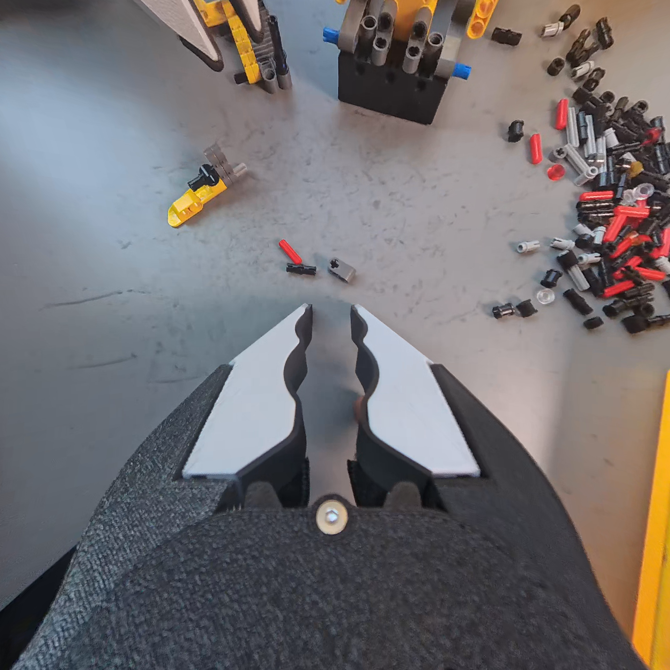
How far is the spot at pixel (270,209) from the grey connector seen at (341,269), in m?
0.056 m

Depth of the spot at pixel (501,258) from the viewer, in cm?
15.8 cm

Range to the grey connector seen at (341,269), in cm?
15.1 cm

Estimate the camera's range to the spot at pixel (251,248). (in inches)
6.3 in

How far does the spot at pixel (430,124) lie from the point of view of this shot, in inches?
6.4 in

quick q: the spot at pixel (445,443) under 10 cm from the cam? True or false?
True

